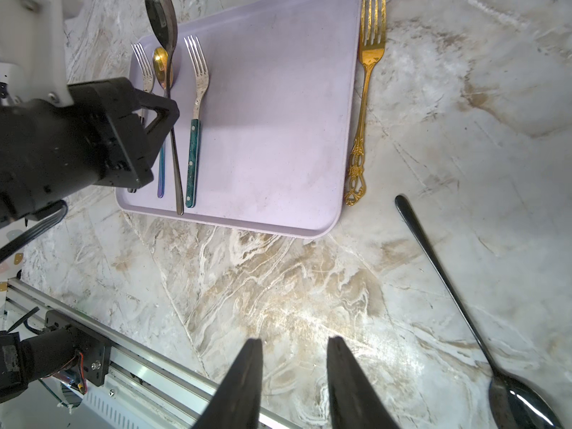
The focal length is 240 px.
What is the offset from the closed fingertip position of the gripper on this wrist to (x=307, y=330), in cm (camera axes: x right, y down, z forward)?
(1.9, 6.8, 16.7)

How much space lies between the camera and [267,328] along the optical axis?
11.20 inches

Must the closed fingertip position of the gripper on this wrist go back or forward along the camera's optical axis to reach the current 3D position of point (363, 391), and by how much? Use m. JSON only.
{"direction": "back", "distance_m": 0.030}

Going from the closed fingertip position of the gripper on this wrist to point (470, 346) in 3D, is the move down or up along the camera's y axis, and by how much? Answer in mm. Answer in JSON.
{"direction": "down", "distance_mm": 54}

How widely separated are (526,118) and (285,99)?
0.228 m

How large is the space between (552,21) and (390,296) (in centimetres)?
25.2

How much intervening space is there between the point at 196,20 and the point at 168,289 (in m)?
0.366

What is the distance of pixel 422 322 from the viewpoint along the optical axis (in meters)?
0.215

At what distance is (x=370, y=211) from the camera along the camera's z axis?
24.0 cm

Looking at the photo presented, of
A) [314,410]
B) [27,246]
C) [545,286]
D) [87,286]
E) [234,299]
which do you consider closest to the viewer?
[545,286]

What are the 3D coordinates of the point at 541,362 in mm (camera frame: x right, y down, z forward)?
(197, 107, 178)

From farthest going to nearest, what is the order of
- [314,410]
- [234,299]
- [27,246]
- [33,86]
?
[27,246] > [234,299] > [314,410] > [33,86]

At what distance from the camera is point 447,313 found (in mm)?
206

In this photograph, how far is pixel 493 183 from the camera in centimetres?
19.7

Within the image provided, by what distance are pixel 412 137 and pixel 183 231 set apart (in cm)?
31.2

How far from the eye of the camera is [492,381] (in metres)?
0.186

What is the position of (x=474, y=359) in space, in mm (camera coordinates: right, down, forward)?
(159, 113, 196)

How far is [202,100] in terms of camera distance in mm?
348

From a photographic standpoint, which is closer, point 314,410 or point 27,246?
point 314,410

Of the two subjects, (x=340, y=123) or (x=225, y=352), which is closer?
(x=340, y=123)

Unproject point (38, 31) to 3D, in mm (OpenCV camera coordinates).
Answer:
(-148, -102, 149)

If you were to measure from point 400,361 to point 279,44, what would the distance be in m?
0.352

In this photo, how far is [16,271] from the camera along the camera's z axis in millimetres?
602

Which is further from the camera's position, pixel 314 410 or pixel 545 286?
pixel 314 410

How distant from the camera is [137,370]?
1.245ft

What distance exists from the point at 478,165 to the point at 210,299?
0.329m

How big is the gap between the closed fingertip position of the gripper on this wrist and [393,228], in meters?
0.172
